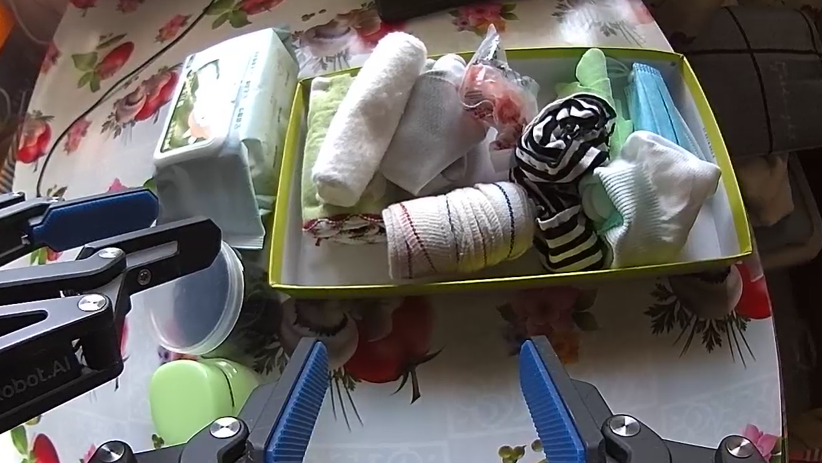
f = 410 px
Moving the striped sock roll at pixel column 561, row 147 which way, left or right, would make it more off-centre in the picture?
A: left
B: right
B
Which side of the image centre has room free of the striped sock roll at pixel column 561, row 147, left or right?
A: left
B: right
A
